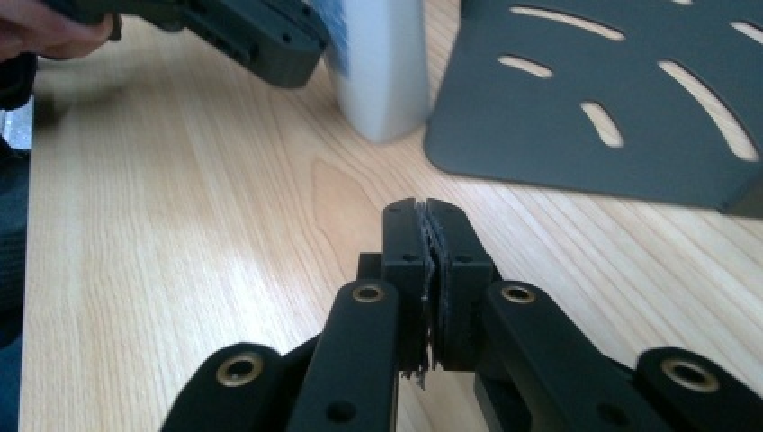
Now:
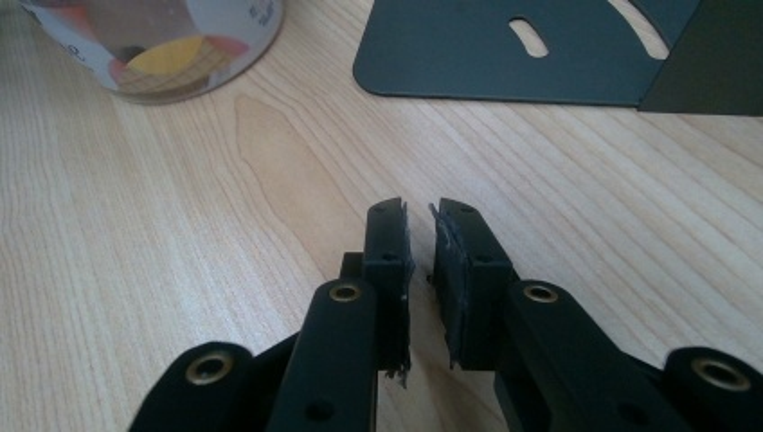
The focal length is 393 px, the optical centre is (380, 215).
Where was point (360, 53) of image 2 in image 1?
[436, 127]
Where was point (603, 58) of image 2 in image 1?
[686, 154]
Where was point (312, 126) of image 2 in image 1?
[388, 200]
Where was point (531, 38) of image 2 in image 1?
[605, 125]
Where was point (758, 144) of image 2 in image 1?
out of view
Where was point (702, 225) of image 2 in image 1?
out of view
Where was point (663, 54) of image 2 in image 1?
[750, 156]
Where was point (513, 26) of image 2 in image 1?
[586, 109]
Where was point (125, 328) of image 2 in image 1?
hidden
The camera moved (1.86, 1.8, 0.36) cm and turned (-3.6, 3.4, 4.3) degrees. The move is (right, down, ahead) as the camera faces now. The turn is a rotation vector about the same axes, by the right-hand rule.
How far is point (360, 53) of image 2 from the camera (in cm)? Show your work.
In image 1: (436, 127)
Lens distortion: small
Without the rotation = (436, 127) rotated by (3.6, -3.4, -4.3) degrees = (405, 98)
Disparity in x = 405 - 360 = 45 px
Pixels from centre = 405 - 380 = 25 px
Depth = (focal length * move right - pixels from centre * move ahead) / disparity = (393 * 1.86 - 25 * 0.36) / 45 = (730.98 - 9) / 45 = 721.98 / 45 = 16.0 cm
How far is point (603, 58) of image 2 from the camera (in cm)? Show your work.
In image 1: (686, 154)
Lens distortion: small
Without the rotation = (686, 154) rotated by (3.6, -3.4, -4.3) degrees = (648, 110)
Disparity in y = 110 - 58 = 52 px
Pixels from centre = 110 - 215 = -105 px
Depth = (focal length * move down - pixels from centre * move ahead) / disparity = (393 * 1.8 - (-105) * 0.36) / 52 = (707.4 - (-37.8)) / 52 = 745.2 / 52 = 14.3 cm
